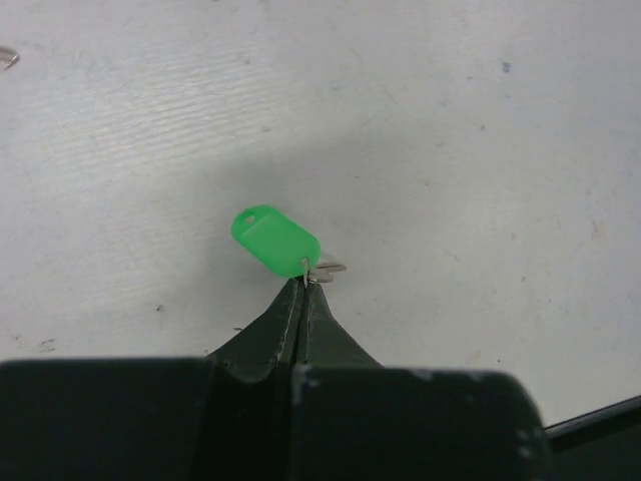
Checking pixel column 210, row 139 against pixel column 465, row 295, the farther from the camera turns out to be pixel column 465, row 295.
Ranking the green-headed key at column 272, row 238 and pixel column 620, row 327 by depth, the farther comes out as pixel column 620, row 327.
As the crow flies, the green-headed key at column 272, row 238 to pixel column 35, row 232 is 106 millimeters.
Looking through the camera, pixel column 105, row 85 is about 162 millimeters away.
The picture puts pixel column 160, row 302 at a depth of 186 millimeters.
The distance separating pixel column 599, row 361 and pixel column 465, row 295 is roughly 113 millimeters.
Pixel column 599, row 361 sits 249 millimeters from the camera.
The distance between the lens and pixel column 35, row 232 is 169 millimeters.
